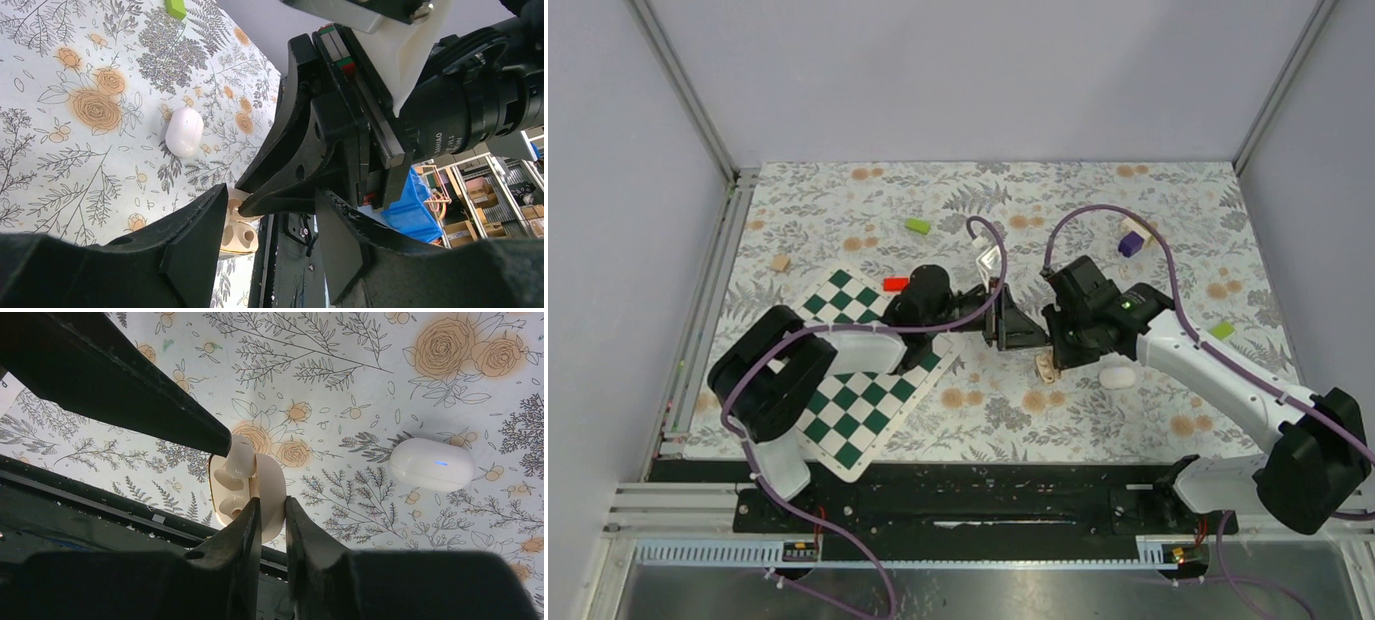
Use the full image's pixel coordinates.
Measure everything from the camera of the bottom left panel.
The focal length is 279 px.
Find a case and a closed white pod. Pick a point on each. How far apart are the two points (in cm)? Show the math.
Case: at (268, 480), depth ~ 13.2 cm
Closed white pod: at (433, 464), depth ~ 22.0 cm
Gap in the image plane ~ 13.0 cm
Depth gap = 22.0 - 13.2 = 8.8 cm
Straight-line distance = sqrt(gap in the image plane**2 + depth gap**2) = sqrt(13.0**2 + 8.8**2) = 15.7 cm
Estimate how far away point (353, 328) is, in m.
0.21
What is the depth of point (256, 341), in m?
0.22
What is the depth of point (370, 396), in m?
0.23
